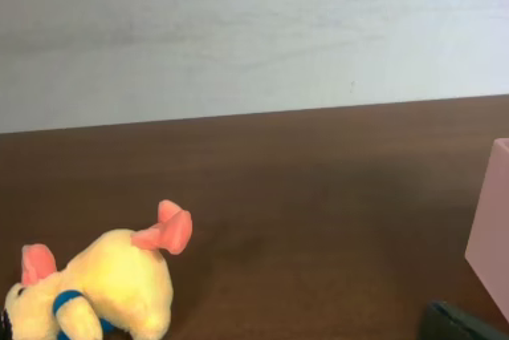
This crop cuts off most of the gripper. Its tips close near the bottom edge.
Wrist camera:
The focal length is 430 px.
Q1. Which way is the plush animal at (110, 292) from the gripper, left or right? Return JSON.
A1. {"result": "left"}

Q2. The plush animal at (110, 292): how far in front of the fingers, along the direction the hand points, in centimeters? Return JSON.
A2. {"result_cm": 14.9}

